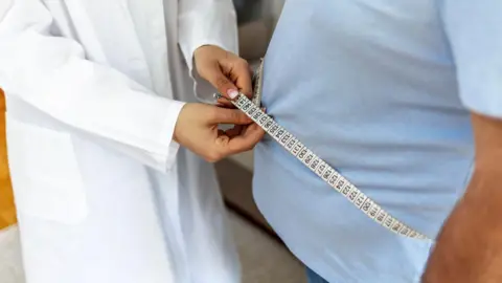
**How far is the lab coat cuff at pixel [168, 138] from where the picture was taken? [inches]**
about 56 inches

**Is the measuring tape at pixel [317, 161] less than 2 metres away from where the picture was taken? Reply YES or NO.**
YES

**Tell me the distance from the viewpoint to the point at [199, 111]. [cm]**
about 142 centimetres

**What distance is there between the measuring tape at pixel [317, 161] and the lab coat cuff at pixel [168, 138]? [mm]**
about 255 millimetres

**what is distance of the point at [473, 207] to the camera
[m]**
about 0.96 metres

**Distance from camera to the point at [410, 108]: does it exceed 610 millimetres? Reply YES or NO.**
YES

